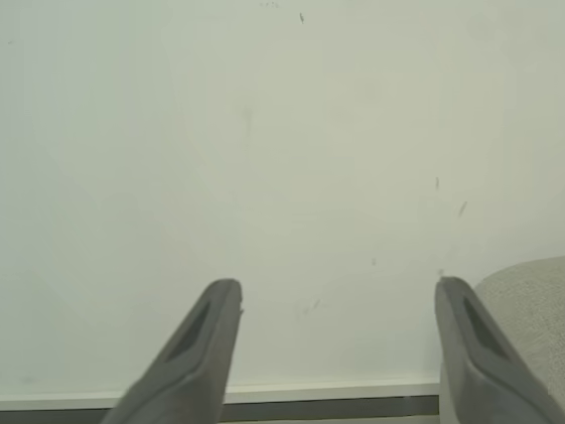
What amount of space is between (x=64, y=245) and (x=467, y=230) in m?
0.552

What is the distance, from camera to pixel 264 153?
633mm

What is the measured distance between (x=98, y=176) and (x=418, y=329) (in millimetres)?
478

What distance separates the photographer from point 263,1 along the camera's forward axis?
1.906 feet

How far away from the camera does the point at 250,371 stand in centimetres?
73.7

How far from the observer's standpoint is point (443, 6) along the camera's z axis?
54.3 centimetres

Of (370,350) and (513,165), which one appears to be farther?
(370,350)

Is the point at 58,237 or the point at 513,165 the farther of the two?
the point at 58,237

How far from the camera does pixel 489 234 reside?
23.78 inches

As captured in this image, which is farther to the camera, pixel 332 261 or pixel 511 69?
pixel 332 261

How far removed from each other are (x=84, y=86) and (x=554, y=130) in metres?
0.566

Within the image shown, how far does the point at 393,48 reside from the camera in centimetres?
56.7

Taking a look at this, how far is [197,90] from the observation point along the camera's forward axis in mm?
626

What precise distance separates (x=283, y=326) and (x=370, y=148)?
28.4 cm

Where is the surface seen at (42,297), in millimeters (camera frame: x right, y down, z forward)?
(-350, 128, 761)

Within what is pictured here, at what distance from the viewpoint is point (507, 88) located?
1.812ft

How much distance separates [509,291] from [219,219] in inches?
15.13

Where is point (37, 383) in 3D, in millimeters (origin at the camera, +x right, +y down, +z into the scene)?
(-394, 278, 817)

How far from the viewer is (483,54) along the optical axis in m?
0.548

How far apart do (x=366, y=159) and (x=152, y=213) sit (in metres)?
0.292

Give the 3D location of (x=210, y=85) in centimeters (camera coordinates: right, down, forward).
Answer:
(-8.1, -14.8, 62.0)
